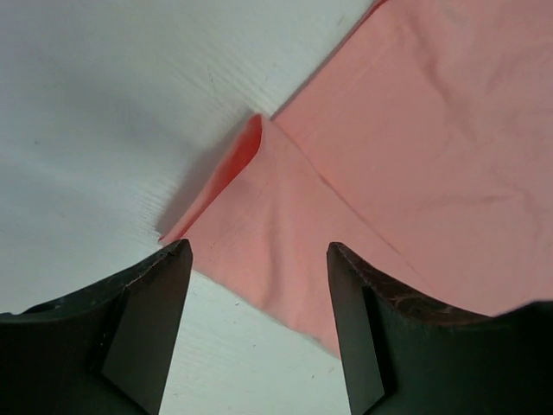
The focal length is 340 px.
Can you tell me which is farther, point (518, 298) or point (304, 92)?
point (518, 298)

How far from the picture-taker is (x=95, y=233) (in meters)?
0.20

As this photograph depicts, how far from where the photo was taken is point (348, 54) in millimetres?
207

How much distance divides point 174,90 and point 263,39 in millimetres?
57

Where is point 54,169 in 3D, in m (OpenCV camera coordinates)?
(-0.115, -0.022, 0.180)

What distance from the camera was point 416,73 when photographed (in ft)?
0.75

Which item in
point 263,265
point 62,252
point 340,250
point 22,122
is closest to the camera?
point 340,250

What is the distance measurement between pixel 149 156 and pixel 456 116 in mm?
221

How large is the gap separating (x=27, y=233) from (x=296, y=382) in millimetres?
249

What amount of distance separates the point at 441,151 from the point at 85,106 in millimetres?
244

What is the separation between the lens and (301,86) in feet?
0.68

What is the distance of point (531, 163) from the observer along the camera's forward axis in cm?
30.1

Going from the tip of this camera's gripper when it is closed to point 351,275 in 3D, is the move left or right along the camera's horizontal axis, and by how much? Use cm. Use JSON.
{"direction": "right", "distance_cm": 3.0}

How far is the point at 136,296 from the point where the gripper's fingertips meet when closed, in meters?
0.07

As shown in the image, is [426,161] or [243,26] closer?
[243,26]

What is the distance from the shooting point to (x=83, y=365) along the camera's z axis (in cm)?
6.6

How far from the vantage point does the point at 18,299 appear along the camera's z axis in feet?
0.66

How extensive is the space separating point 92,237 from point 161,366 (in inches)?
4.62

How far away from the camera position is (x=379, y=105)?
8.97 inches

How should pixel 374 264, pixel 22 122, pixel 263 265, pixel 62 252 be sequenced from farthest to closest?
pixel 374 264 > pixel 263 265 > pixel 62 252 > pixel 22 122

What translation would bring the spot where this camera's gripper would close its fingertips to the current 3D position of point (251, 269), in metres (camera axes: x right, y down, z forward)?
(-0.008, 0.025, 0.095)

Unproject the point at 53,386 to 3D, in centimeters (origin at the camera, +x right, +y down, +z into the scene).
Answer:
(-4.0, 3.2, 6.1)

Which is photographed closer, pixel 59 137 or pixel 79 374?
pixel 79 374

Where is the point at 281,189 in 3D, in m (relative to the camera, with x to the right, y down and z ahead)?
(0.008, -0.014, 0.227)

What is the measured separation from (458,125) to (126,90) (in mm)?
234

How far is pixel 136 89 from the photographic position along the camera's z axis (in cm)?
17.8

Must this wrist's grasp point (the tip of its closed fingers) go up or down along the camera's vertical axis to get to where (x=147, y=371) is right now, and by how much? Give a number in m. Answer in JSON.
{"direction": "down", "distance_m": 0.031}
